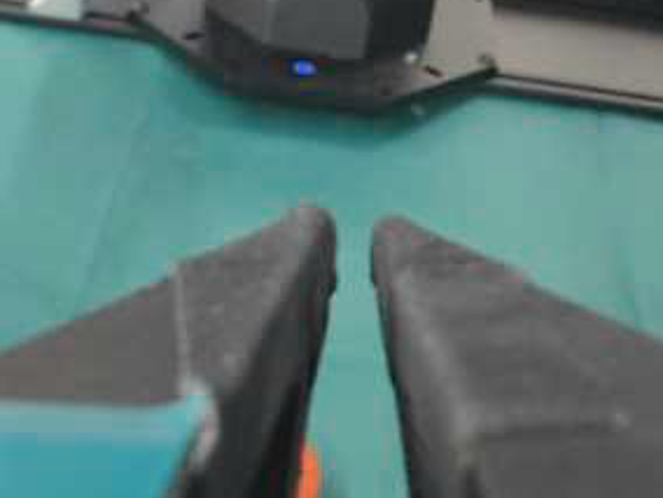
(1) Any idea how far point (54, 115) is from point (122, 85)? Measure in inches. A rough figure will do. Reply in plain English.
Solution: They're about 2 in apart.
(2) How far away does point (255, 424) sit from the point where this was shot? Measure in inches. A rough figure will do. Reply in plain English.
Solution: Looks like 4 in.
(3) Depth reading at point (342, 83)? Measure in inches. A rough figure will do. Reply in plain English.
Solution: I'd say 30 in.
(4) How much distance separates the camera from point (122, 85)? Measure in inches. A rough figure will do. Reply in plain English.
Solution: Somewhere near 31 in.
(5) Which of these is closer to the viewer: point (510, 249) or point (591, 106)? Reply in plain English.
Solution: Point (510, 249), by the look of it.
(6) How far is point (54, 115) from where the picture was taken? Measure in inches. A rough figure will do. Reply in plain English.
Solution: Close to 29 in.
